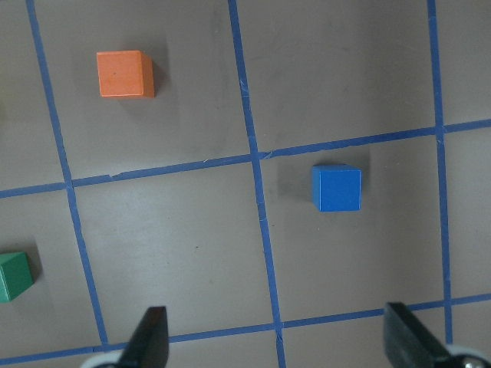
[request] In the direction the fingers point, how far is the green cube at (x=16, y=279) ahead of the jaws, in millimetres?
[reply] 287 mm.
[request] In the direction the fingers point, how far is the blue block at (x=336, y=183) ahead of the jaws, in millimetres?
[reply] 260 mm.
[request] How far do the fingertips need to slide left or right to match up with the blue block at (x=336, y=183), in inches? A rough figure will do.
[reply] 4 in to the right.
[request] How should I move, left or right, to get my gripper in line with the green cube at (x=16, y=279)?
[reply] Left.
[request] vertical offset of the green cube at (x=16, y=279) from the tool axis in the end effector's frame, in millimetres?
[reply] 98 mm down.
